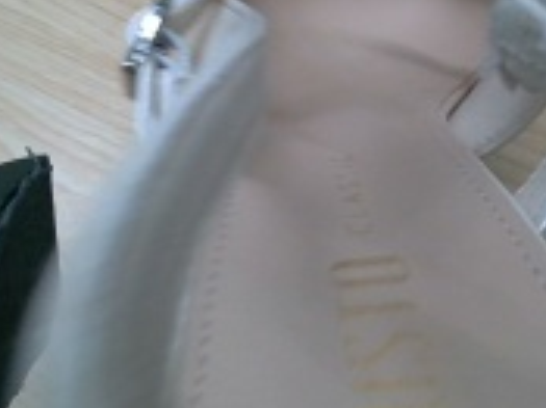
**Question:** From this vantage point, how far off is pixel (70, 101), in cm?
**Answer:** It's about 17.5 centimetres away.

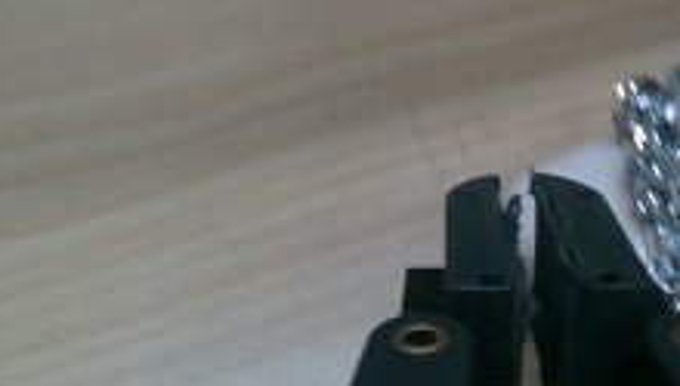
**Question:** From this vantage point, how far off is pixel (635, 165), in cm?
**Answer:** It's about 9.9 centimetres away.

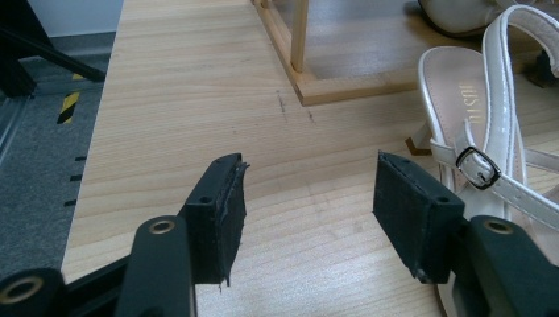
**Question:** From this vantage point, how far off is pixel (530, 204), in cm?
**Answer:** It's about 10.8 centimetres away.

